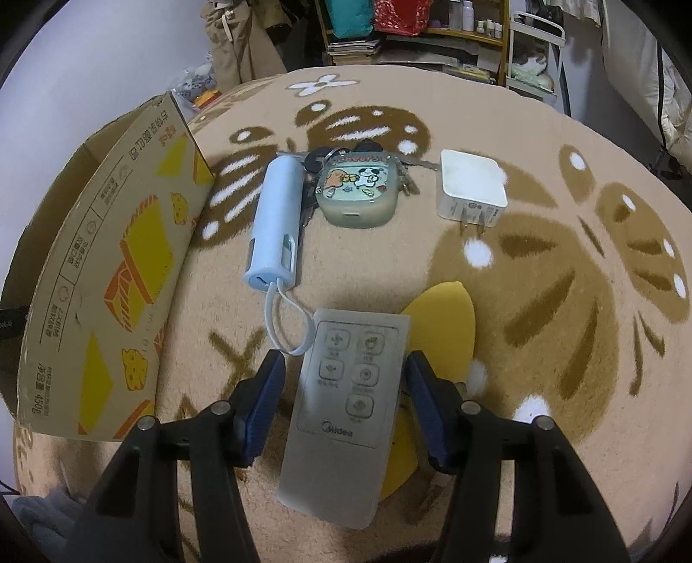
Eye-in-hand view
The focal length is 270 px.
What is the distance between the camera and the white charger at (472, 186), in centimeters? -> 14.6
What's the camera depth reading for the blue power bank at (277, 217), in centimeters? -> 15.7
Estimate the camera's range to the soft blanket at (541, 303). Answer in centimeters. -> 12.8
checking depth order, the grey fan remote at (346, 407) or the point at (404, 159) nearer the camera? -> grey fan remote at (346, 407)
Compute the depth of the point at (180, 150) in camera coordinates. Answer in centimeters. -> 16.3
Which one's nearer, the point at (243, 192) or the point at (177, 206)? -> point at (177, 206)
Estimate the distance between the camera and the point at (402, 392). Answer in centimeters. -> 11.4
